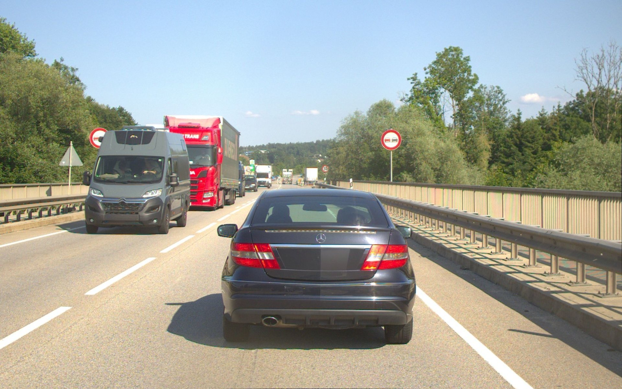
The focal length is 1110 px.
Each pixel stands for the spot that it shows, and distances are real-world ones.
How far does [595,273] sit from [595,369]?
4.65 metres

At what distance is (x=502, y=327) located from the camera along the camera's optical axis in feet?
37.2

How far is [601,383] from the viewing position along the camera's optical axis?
8273 mm

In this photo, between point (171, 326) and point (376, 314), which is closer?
point (376, 314)

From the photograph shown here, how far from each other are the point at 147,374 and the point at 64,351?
1.33m

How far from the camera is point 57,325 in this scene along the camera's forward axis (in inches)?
433

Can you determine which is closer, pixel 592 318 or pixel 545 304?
pixel 592 318

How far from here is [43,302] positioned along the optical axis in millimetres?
13017

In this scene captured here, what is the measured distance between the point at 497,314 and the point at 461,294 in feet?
6.39

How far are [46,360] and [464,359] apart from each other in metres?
3.45

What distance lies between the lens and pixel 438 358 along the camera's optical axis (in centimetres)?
926

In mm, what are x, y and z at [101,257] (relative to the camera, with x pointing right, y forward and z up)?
(-3659, 19555, -1179)

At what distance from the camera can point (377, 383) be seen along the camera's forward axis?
822 centimetres

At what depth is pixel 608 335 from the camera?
33.6 ft

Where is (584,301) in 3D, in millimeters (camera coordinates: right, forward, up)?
(2966, 11927, -1188)

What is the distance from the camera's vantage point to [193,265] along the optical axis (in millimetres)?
18410

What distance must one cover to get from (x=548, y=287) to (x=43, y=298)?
6117 mm

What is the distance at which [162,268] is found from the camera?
1758cm

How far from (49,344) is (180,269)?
7.74m

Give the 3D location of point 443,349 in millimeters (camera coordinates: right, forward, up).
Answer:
(1182, 9732, -1388)

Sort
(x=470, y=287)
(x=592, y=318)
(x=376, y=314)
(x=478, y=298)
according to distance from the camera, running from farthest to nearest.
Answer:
(x=470, y=287), (x=478, y=298), (x=592, y=318), (x=376, y=314)

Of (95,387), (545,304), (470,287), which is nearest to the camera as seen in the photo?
(95,387)
